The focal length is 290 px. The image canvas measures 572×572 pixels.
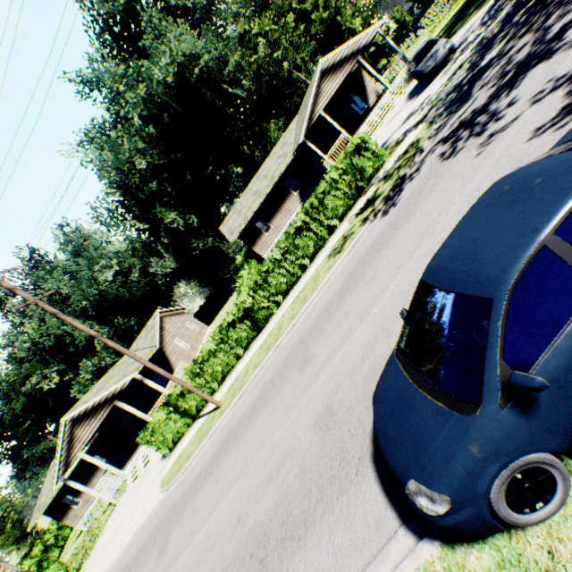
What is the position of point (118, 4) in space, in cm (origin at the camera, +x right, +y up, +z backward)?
(-2177, 3652, -3716)

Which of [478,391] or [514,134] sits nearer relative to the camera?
[478,391]

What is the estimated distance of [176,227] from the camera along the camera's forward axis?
3850 cm

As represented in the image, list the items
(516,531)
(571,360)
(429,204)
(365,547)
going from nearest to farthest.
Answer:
(571,360) < (516,531) < (365,547) < (429,204)

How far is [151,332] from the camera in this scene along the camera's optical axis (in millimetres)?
26844

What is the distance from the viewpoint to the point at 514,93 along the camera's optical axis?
7.76 m

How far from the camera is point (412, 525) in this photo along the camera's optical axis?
3547 millimetres

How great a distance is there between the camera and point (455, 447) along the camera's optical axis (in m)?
2.54

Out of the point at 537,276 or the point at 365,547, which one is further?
the point at 365,547

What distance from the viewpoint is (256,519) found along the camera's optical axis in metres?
6.25

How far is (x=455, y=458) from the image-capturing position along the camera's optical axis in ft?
8.25

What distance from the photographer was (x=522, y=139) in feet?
20.5

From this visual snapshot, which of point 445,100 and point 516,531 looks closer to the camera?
point 516,531

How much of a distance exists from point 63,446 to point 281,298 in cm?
1989

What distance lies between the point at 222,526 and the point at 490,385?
782 centimetres

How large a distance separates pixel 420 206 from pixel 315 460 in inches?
290

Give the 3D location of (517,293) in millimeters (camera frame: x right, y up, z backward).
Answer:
(1975, -65, -2436)

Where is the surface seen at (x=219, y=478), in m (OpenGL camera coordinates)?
(-2.12, -6.13, -9.10)

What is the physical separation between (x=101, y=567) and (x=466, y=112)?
25945 millimetres

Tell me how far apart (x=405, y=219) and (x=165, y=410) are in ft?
51.2

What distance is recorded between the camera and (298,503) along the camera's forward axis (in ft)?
17.8

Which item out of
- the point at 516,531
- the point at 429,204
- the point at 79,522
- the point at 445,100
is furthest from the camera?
the point at 79,522

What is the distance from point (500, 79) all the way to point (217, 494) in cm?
1553
